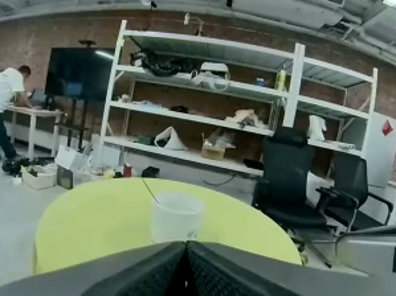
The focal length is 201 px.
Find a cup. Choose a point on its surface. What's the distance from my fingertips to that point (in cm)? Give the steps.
Where the fingertips would meet: at (198, 238), depth ≈ 11.0 cm
Cup: at (175, 214), depth ≈ 37.8 cm
Ahead = object depth - fingertip depth = 37.8 - 11.0 = 26.8 cm
Right of the fingertips ≈ -2.5 cm
Down from the fingertips ≈ 8.1 cm
Straight-line distance = √(ahead² + right² + down²) = √(26.8² + (-2.5)² + 8.1²) = 28.1 cm
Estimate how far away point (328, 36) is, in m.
2.48
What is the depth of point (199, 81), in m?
2.17
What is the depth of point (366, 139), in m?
2.03
